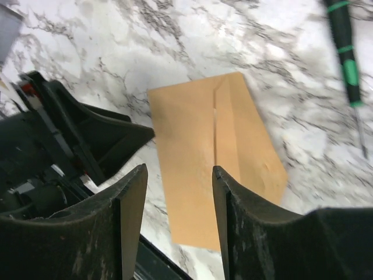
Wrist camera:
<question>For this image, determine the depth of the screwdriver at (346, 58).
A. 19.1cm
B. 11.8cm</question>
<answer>A</answer>
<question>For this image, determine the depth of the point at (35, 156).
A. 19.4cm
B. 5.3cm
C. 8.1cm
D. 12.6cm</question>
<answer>A</answer>
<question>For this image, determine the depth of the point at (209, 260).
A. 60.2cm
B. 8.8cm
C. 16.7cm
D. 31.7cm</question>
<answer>D</answer>
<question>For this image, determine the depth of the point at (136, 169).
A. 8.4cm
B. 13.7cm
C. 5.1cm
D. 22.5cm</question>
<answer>B</answer>
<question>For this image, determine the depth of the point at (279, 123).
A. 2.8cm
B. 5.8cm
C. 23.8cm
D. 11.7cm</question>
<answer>C</answer>
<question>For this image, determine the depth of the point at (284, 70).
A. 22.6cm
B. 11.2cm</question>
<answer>A</answer>
